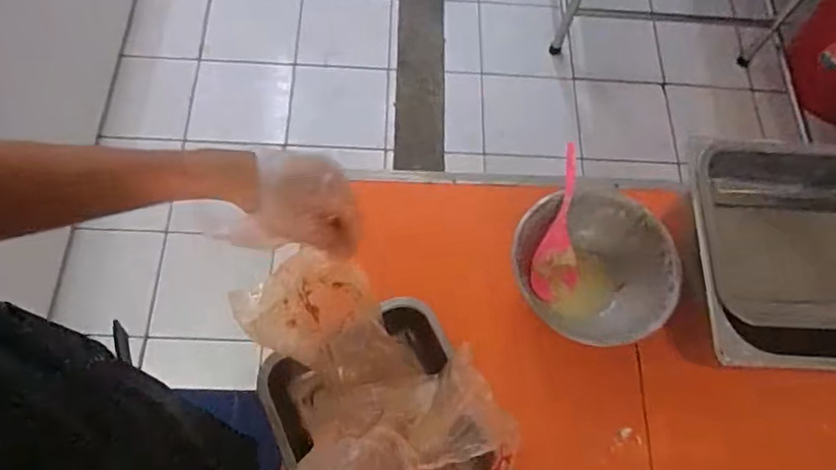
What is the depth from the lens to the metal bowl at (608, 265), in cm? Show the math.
Edge pixels: (511, 265), (682, 266)
Real size across the view ≈ 21.0 cm
Size in the image = √((682 − 511)² + (266 − 265)²) = 171 px
Focal length ≈ 580 px
Depth = focal length × real size ÷ size in the image = 580 × 21.0 ÷ 171 = 71.2 cm
